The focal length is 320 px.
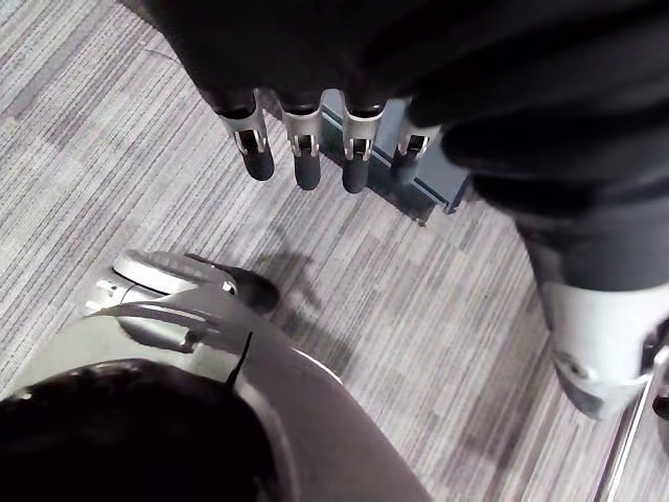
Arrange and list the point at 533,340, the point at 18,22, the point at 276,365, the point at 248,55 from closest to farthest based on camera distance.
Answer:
the point at 248,55 < the point at 276,365 < the point at 18,22 < the point at 533,340

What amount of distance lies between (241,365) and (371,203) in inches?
19.34

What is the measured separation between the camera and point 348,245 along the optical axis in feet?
1.917

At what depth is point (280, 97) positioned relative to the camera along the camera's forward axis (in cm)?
11.6

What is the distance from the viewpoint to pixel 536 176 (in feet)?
0.214

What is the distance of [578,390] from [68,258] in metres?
0.618

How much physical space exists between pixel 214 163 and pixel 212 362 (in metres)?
0.474

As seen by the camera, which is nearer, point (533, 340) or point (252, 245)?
point (252, 245)

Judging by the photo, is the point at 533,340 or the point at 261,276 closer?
the point at 261,276

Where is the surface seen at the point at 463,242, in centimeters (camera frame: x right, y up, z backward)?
(24.1, 3.7, -64.0)

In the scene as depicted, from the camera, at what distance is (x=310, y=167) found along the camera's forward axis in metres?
0.167

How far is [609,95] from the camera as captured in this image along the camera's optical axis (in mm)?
51

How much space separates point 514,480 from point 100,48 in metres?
1.097

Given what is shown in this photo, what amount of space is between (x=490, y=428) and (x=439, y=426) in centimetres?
12.1

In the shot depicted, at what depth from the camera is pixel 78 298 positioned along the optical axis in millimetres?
478

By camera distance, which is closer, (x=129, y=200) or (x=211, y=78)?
(x=211, y=78)

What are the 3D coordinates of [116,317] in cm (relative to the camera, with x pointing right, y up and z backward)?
(-10.8, -2.7, -15.1)

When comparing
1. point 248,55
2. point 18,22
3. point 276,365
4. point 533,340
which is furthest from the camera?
point 533,340

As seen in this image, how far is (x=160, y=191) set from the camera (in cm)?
51.1

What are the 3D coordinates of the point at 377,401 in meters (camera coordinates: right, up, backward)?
(0.063, -0.259, -0.587)

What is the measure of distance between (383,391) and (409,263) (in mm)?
245

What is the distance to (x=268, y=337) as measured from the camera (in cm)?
19.6

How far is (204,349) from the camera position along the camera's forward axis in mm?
141
